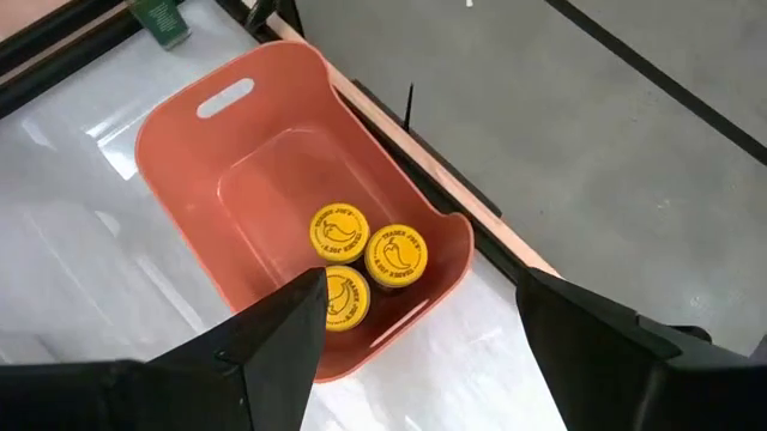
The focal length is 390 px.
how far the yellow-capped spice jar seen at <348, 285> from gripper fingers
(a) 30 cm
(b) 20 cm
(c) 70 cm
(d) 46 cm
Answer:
(b) 20 cm
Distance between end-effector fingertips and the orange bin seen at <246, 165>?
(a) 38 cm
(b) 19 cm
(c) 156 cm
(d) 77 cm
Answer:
(a) 38 cm
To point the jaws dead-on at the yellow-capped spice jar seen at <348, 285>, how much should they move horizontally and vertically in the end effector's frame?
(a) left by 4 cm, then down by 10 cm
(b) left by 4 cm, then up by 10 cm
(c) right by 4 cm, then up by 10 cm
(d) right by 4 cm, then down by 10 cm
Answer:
(a) left by 4 cm, then down by 10 cm
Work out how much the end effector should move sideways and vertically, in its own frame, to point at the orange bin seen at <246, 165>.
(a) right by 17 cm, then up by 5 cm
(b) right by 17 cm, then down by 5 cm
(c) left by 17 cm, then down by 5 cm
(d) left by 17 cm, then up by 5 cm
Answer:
(c) left by 17 cm, then down by 5 cm
